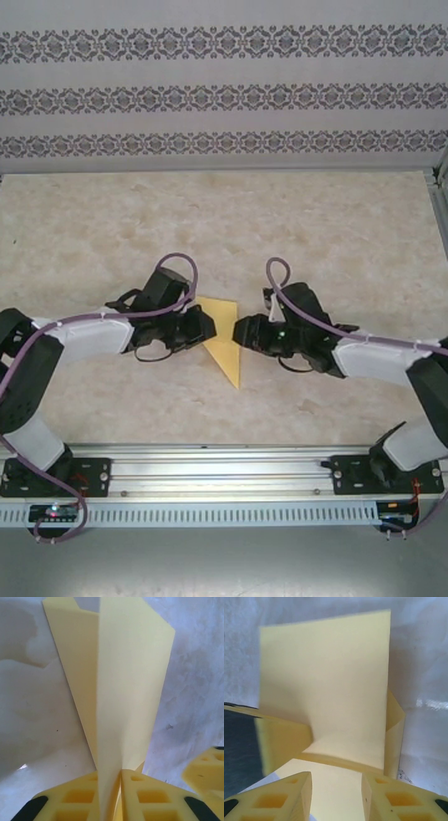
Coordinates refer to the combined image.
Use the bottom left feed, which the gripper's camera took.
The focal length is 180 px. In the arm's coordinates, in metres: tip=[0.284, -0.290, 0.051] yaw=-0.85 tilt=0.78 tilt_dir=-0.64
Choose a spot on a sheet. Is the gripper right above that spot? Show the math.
Sheet: at (122, 690)
Where the gripper would land: (77, 751)
Error right in the picture ≈ 0.035 m
Error up in the picture ≈ 0.036 m
Picture right, in the arm's axes = (cos(yaw), sin(yaw)) = (cos(-0.85), sin(-0.85)) = (0.660, -0.751)
Picture up, in the arm's axes = (-sin(yaw), cos(yaw)) = (0.751, 0.660)
Move = error right × picture right + error up × picture up = 0.035 × (0.660, -0.751) + 0.036 × (0.751, 0.660) = (0.050, -0.003) m
Goal = tip + move = (0.284, -0.290) + (0.050, -0.003) = (0.334, -0.293) m
Distance to move = √(0.050² + (-0.003)²) = 0.050 m
Lined up (within 0.02 m)? 0.050 ≥ 0.02, so no
